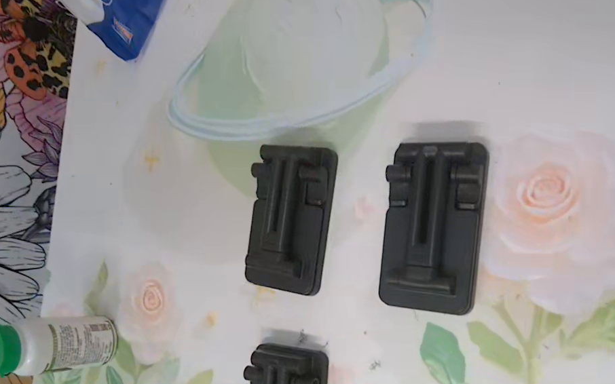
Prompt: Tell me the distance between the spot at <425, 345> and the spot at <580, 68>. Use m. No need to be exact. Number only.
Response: 0.21

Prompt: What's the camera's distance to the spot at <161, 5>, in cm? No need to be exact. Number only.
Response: 53

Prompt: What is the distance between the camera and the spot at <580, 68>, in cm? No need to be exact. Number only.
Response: 30

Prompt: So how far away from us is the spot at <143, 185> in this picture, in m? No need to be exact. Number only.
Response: 0.51

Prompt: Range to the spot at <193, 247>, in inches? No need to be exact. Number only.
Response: 18

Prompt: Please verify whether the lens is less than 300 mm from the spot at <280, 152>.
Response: no

